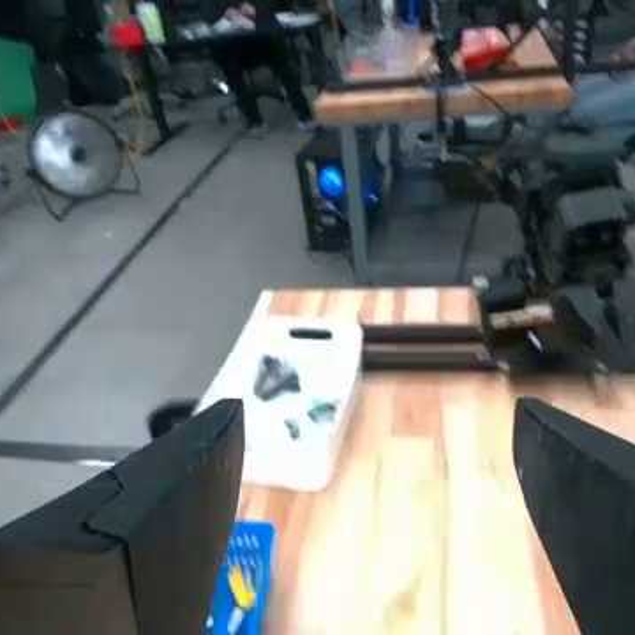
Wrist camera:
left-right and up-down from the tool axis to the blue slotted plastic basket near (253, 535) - left by 3.0 inches, down by 11.1 inches
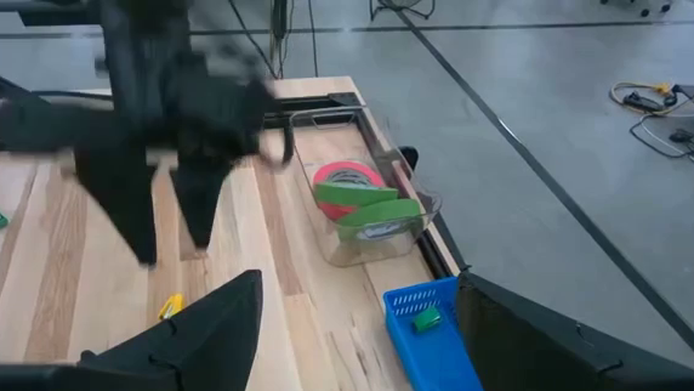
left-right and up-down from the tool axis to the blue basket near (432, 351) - right by 5.1 inches, down by 11.0 inches
